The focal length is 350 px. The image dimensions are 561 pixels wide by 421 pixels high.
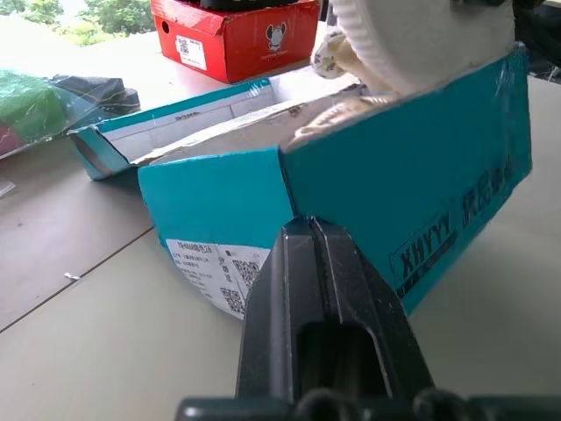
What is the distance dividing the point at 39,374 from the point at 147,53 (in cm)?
48.6

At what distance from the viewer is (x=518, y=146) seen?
225 millimetres

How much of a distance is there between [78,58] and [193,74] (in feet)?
0.481

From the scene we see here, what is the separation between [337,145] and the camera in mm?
111

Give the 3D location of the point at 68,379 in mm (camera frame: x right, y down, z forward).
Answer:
(-108, 85, 176)

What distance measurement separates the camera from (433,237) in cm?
15.8

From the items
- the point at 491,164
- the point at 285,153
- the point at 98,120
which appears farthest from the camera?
the point at 98,120

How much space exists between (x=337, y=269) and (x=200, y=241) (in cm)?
10.6

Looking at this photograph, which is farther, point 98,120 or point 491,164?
point 98,120

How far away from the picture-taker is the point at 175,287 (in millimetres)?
221

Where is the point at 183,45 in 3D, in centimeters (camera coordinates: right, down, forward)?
(-13.0, -23.3, 47.0)

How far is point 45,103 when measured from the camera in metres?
0.304

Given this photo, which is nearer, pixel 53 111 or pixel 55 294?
pixel 55 294

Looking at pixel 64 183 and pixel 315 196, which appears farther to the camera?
pixel 64 183

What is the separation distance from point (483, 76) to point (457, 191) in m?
0.063

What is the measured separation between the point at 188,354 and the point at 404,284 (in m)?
0.122

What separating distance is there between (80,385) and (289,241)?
0.165m

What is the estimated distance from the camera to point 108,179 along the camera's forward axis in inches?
11.69

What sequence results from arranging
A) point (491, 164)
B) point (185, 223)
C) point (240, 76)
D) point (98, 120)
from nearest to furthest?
point (185, 223) < point (491, 164) < point (98, 120) < point (240, 76)

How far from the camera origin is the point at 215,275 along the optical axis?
17.2 centimetres

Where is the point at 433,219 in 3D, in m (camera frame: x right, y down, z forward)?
(0.072, 0.003, 0.159)

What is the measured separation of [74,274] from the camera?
0.729 ft

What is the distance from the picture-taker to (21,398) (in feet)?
0.549
